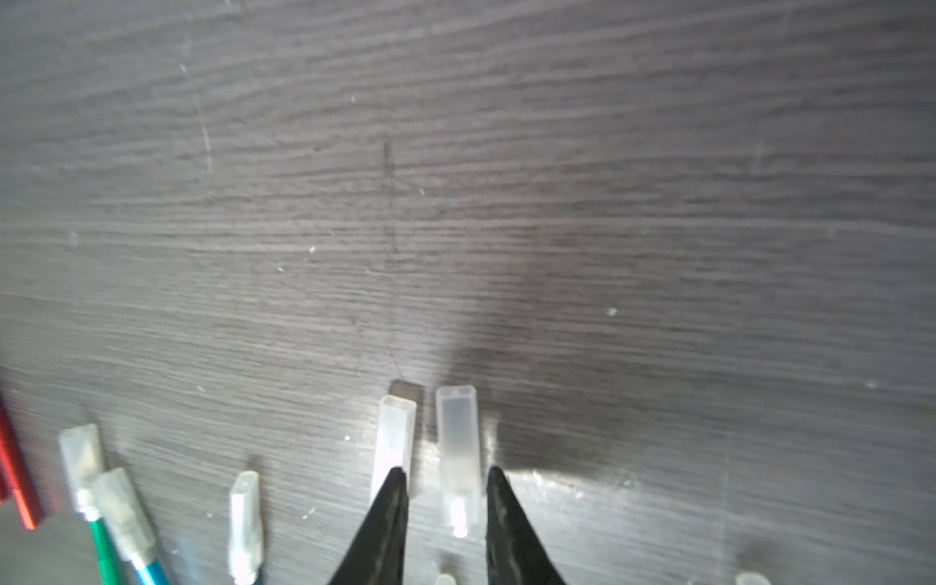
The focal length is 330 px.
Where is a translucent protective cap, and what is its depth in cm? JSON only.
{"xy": [456, 399], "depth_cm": 10.0}
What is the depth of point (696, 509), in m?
0.09
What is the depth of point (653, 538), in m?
0.09
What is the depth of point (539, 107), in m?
0.08
